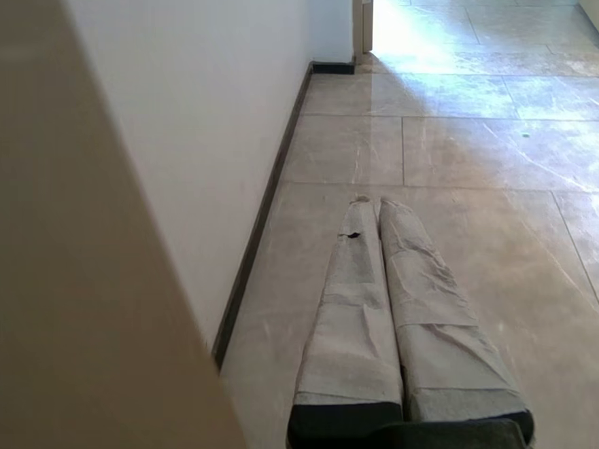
**Question:** Need the closer of the wall at pixel x=200, y=140 and the surface at x=161, y=298 to the camera.
**Answer:** The surface at x=161, y=298

**Question:** how far is the surface at x=576, y=66 from the wall at pixel x=200, y=140 in real life
No need to be exact. Don't use digits.
**Answer:** One hundred seventy-three centimetres

**Question:** I want to know how far the surface at x=122, y=441 is from the camera. No need to be exact. Don't use digits.
**Answer:** Twenty-four centimetres

**Question:** please estimate depth for the surface at x=498, y=70
No need to be exact. Don't use digits.
**Answer:** One hundred seventy-seven centimetres

**Question:** I want to know how far the surface at x=274, y=33 is from the camera. No need to be exact. Don't use digits.
**Answer:** One hundred twenty-two centimetres

**Question:** How far is the surface at x=269, y=8 from me, looking through this camera? No need to be exact. Don't use digits.
**Answer:** One hundred sixteen centimetres

**Question:** What distance separates the surface at x=161, y=298 from the surface at x=562, y=204? No need to be exact. Don't use digits.
**Answer:** One hundred fifteen centimetres

